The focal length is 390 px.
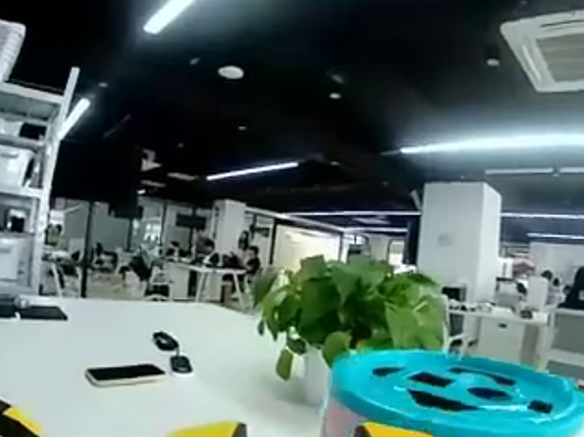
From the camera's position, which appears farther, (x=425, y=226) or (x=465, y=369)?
(x=425, y=226)

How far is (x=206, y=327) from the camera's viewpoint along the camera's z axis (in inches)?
52.20

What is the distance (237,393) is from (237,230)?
16.913 feet

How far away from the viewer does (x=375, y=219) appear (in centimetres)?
542.4

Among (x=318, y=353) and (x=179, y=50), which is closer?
(x=318, y=353)

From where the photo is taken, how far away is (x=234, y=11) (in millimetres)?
2516

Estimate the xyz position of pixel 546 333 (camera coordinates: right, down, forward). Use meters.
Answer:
(1.719, 0.730, 2.108)

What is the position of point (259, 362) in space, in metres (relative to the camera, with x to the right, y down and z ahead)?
(-0.083, 0.371, 0.947)

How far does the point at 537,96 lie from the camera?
2725 mm

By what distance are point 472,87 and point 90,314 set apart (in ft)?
10.386

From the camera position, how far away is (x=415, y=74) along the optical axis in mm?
2948

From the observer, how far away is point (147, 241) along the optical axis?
233.48 inches

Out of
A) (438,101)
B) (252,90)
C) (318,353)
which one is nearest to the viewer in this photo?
(318,353)

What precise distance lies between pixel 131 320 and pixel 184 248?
4784mm

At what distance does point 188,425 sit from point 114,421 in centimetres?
11.6

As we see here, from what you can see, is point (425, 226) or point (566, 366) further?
point (425, 226)

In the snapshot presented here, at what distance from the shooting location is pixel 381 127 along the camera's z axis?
161.03 inches

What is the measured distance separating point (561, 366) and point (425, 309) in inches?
88.66

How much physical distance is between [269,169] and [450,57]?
3.238 meters

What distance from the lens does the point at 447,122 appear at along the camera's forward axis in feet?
11.909

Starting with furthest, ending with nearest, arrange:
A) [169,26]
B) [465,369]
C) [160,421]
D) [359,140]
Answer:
[359,140]
[169,26]
[160,421]
[465,369]

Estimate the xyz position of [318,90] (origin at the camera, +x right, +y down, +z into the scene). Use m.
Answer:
(0.253, -1.213, 3.523)

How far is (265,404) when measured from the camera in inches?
25.68
